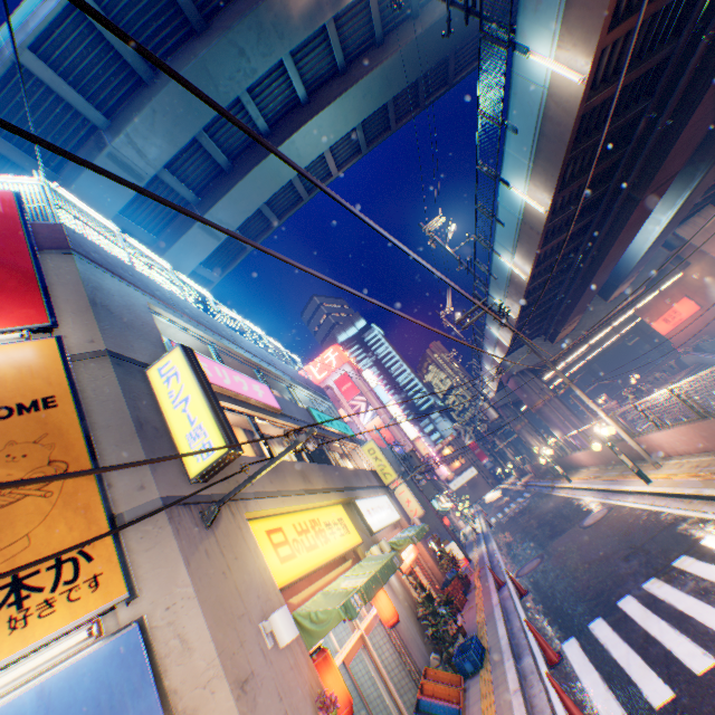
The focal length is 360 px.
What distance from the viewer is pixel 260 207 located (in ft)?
78.5

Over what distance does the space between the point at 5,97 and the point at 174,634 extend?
20.9 metres

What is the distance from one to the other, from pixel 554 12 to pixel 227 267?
23.0 m

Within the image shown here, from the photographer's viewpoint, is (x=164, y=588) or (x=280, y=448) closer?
(x=164, y=588)

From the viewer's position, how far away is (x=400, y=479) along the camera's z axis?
26.8 meters

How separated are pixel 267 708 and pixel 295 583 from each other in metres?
3.16

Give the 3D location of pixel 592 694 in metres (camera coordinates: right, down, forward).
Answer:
(3.94, 5.65, 5.99)

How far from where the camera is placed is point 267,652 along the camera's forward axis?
4.93 m

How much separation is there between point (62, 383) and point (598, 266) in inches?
875

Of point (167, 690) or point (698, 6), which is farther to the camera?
point (698, 6)

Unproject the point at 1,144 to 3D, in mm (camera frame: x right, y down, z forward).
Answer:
(-14922, -8925, 14992)

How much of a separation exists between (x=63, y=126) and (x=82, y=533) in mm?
19461

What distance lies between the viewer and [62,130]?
52.2 ft

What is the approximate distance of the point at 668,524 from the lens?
9406 mm

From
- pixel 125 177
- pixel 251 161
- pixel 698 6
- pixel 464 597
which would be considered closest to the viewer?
pixel 698 6

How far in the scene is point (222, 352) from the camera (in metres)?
12.3

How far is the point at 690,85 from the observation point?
10445 millimetres

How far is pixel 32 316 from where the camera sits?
239 inches

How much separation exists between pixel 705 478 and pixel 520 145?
11781mm

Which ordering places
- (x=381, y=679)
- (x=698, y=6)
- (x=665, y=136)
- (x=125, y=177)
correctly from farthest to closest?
(x=125, y=177) → (x=665, y=136) → (x=698, y=6) → (x=381, y=679)

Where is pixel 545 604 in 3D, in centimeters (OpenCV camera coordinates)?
(531, 698, 1008)

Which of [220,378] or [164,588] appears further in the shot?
[220,378]

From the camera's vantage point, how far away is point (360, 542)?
10.9 metres
